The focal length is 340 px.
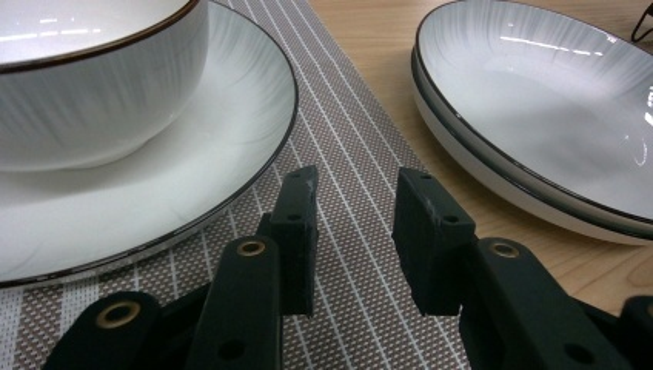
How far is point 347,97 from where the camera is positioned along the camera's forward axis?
0.20m

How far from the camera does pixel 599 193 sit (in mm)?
174

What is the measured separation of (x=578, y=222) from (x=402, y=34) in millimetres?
197

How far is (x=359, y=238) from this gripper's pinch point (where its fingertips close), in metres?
0.04

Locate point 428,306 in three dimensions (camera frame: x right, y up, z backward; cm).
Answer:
(2.5, -2.9, -8.1)

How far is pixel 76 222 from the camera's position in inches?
4.86

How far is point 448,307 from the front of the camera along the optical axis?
0.264 feet

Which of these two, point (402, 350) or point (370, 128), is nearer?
point (402, 350)

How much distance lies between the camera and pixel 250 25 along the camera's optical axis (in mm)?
182

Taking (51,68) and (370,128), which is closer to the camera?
(51,68)

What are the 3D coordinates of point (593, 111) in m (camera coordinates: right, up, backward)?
(0.177, 0.049, -0.220)

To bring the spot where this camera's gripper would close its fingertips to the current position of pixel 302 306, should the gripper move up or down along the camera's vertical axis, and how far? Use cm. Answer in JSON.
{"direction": "down", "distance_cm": 2.1}

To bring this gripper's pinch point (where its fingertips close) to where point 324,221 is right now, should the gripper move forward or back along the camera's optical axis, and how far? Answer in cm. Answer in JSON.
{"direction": "forward", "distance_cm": 3.5}

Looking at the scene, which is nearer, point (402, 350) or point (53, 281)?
point (53, 281)

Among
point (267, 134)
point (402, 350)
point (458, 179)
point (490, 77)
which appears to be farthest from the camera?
point (490, 77)

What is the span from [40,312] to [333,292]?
10.0 cm

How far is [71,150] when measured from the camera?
100 mm

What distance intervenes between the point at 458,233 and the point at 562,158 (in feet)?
0.52

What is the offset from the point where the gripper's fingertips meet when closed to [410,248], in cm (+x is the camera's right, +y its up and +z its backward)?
(1.3, -1.0, 2.3)

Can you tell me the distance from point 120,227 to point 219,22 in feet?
0.41

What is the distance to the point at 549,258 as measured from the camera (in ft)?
0.51

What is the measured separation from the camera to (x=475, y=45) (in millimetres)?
227

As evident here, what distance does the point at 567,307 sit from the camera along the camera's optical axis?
2.13 inches

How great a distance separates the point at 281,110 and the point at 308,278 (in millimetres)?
96

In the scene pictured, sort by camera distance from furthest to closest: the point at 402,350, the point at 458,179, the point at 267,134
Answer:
1. the point at 458,179
2. the point at 267,134
3. the point at 402,350

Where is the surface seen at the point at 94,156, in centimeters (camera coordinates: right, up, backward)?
(-7.7, 1.0, -11.0)

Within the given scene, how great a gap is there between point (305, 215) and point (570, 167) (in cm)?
17.7
